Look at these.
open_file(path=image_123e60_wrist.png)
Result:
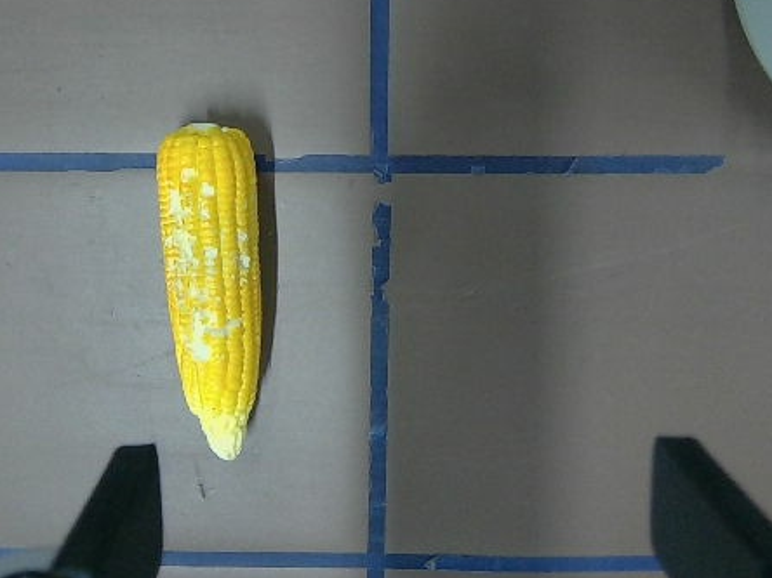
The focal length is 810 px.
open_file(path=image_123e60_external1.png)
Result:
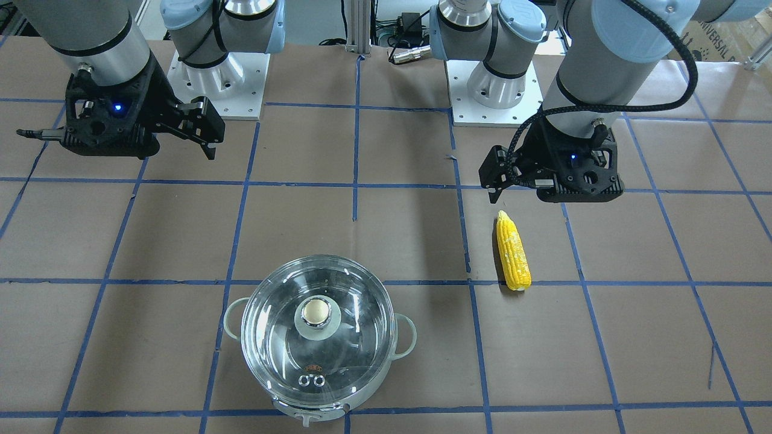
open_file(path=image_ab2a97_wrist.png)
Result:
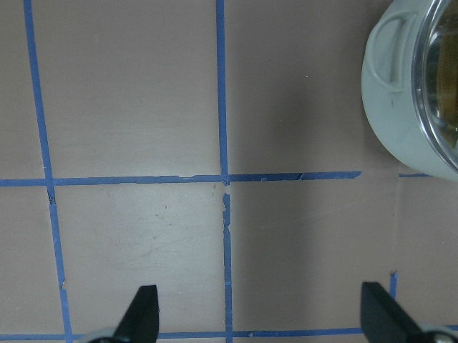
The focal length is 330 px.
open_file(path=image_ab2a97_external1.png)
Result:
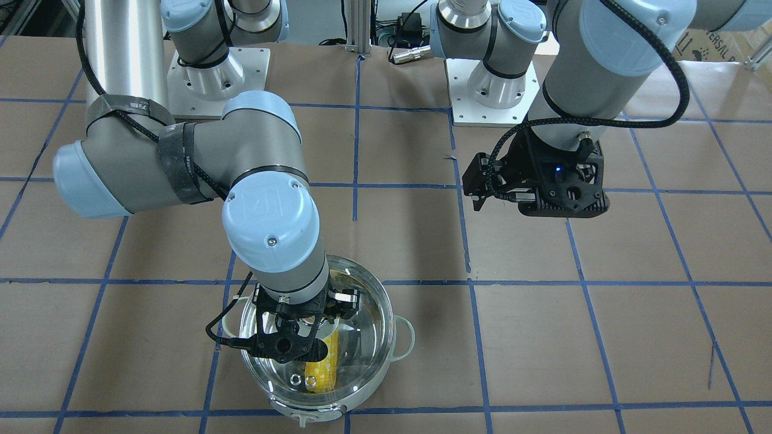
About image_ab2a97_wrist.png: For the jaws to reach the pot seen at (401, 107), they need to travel 15.7 cm to the right, 10.3 cm up and 18.8 cm forward.
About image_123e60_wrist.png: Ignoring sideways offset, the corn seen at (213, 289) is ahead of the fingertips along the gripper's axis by 23.9 cm.
